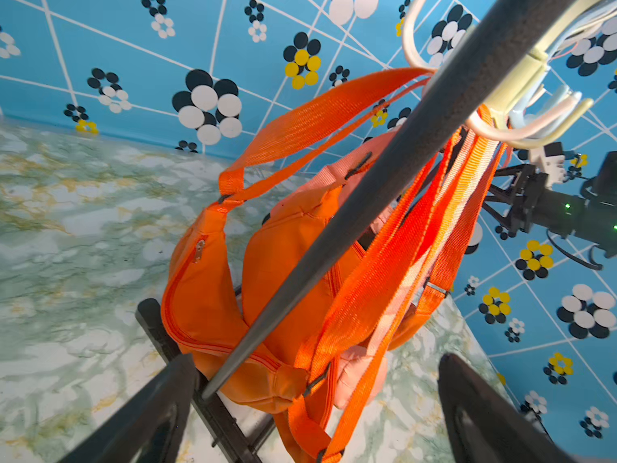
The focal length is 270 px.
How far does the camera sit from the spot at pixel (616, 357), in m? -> 0.611 m
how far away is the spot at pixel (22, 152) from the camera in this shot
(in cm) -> 46.8 cm
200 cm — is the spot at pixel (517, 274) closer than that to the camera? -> yes
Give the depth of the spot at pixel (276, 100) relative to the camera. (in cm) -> 66.5 cm
